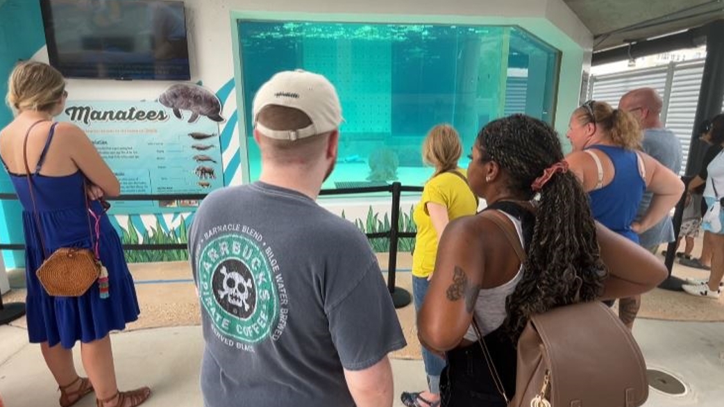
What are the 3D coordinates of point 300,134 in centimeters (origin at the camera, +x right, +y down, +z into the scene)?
(-13, -14, 82)

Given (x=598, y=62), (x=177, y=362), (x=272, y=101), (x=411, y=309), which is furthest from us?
(x=598, y=62)

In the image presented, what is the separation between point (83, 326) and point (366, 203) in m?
2.98

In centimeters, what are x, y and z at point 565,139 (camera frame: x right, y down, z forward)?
(295, -92, 568)

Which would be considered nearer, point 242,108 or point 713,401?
point 713,401

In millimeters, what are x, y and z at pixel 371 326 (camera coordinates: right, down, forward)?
(20, 267, 856)

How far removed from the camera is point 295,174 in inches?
33.6

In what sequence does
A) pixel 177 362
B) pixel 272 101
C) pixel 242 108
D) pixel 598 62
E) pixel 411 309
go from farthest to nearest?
1. pixel 598 62
2. pixel 242 108
3. pixel 411 309
4. pixel 177 362
5. pixel 272 101

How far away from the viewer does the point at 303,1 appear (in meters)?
3.59

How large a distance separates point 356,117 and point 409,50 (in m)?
1.18

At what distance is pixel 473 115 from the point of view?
5.57 metres

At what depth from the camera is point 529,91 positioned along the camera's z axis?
5695 millimetres

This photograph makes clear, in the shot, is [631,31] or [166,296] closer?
[166,296]

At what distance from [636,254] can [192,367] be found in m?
2.33

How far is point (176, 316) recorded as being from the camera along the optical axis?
2.99m

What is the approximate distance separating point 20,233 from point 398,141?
4471mm

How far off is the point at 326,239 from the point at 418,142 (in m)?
5.35

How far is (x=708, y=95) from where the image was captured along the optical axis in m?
5.19

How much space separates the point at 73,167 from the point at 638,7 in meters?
4.31

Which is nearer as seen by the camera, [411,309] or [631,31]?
[411,309]

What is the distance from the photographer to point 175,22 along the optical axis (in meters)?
3.39

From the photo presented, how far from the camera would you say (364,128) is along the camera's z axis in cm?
567

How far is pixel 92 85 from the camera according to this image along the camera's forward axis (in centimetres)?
348
